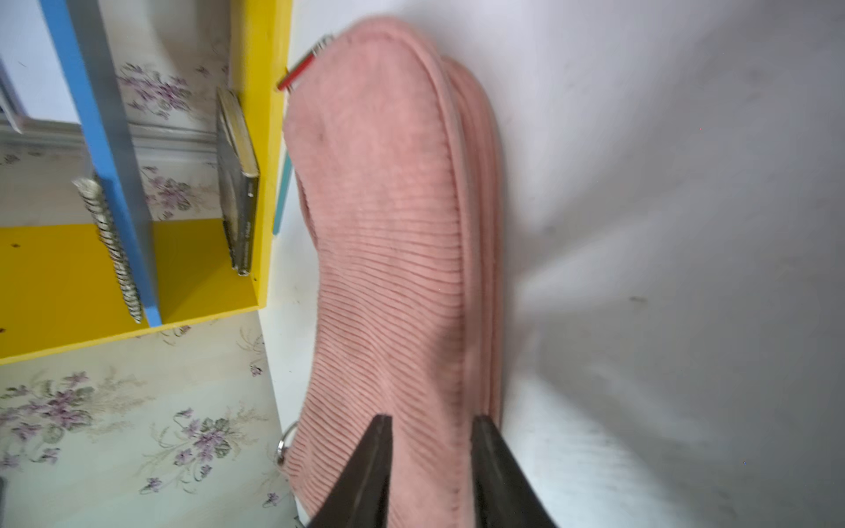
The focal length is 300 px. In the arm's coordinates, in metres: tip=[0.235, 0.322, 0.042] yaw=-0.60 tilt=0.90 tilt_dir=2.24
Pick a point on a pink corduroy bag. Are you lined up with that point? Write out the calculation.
Pink corduroy bag: pixel (391, 136)
Spot straight below the gripper: (460, 409)
Offset right in the picture ≈ -0.035 m
Offset up in the picture ≈ 0.088 m
Picture right, in the arm's axes = (cos(yaw), sin(yaw)) = (cos(-0.60), sin(-0.60)) = (0.825, -0.565)
Picture up, in the arm's axes = (-sin(yaw), cos(yaw)) = (0.565, 0.825)
Move = offset right * picture right + offset up * picture up = -0.035 * (0.825, -0.565) + 0.088 * (0.565, 0.825) = (0.021, 0.092) m
Target = tip + move = (0.235, 0.322) + (0.021, 0.092) = (0.256, 0.414) m
Length of the move = sqrt(0.021^2 + 0.092^2) = 0.094 m
Lined up (within 0.02 m)? 0.094 >= 0.02, so no
